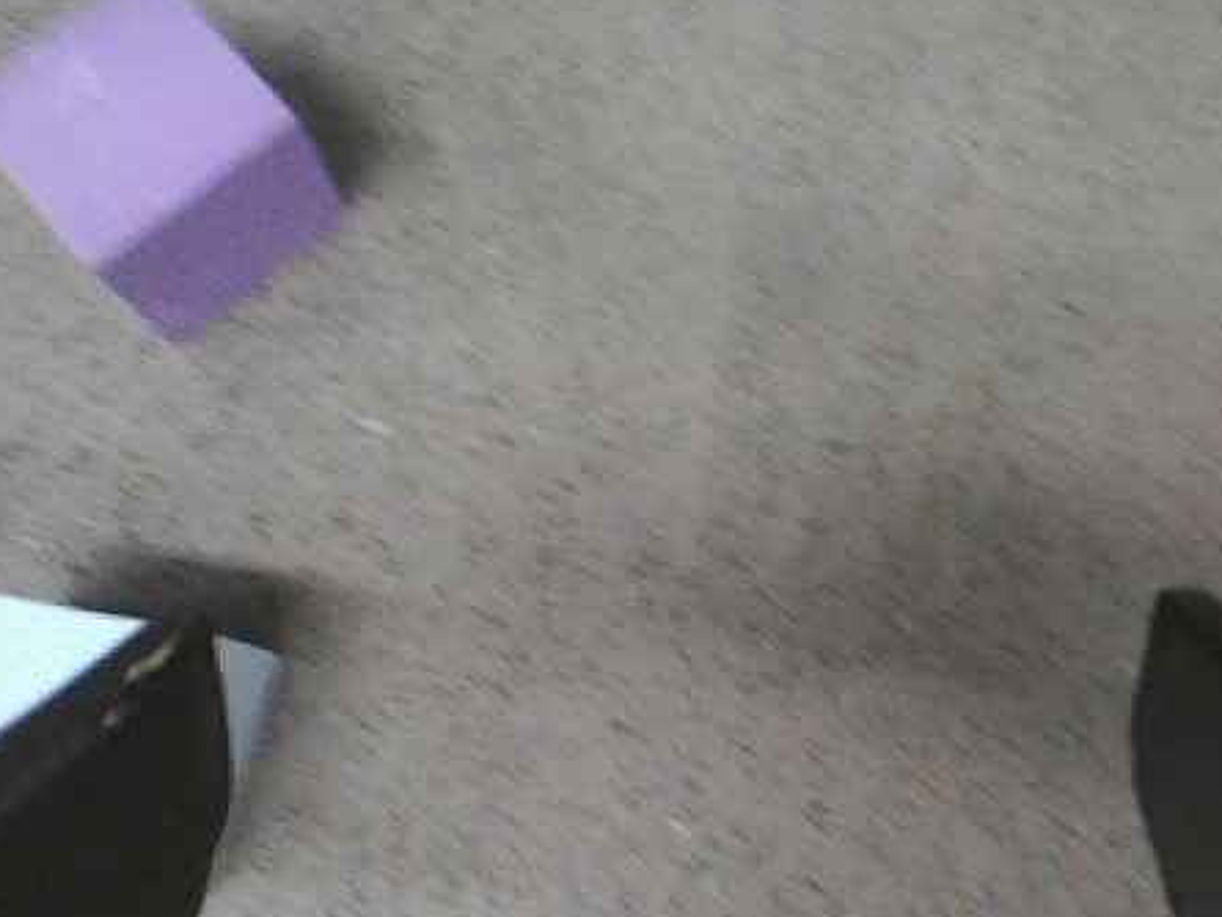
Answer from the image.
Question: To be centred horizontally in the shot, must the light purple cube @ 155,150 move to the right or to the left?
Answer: right

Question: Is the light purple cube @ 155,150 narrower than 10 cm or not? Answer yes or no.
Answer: yes

